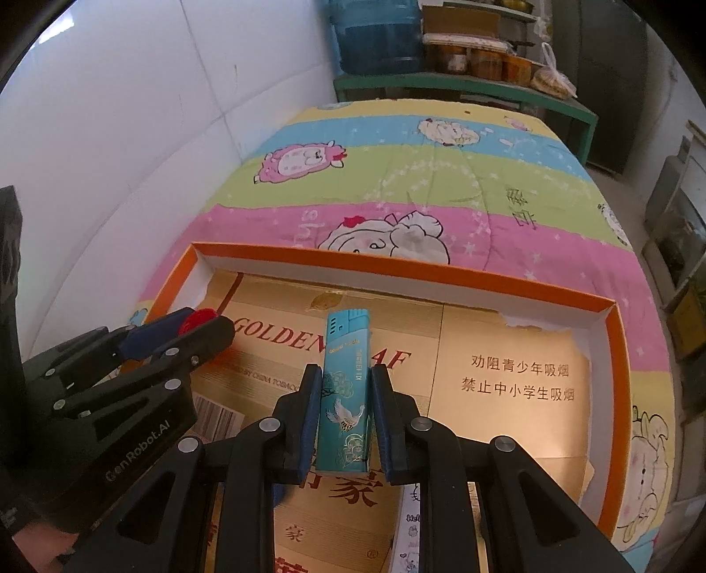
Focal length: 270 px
**Point (482, 223) is how far from the teal lighter at (345, 392) (cm)? No need to be exact. Tell me briefly.**
~17 centimeters

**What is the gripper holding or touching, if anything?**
It appears to be holding a teal lighter between its two fingers.

**From the camera, how far is point (134, 411) (cm)? No need to be exact. Answer in a sentence.**
The depth is 7 centimeters.

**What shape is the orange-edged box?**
Rectangular

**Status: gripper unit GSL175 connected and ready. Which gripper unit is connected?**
GSL175

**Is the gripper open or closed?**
Partly open

